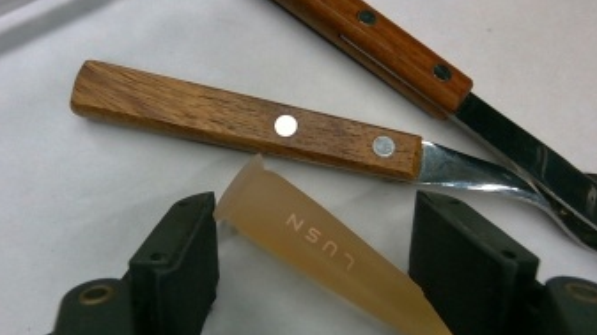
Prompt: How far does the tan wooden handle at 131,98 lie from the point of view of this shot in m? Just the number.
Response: 0.106

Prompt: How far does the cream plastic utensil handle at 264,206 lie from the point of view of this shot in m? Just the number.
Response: 0.094

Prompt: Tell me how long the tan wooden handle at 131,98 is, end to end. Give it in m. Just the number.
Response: 0.096

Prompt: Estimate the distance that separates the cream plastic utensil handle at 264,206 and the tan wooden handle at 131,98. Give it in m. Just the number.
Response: 0.049

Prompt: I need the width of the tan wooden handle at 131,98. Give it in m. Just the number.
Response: 0.015

